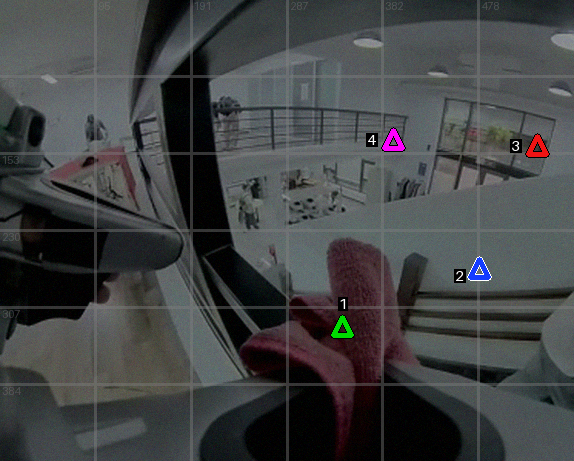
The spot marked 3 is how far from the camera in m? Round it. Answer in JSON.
{"result_m": 3.4}
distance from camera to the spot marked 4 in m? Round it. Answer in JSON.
{"result_m": 6.5}
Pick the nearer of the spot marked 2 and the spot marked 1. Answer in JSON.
{"result": "spot marked 1"}
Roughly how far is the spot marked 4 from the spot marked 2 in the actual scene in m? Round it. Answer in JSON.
{"result_m": 6.6}
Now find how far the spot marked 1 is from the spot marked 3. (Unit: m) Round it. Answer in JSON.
{"result_m": 7.1}
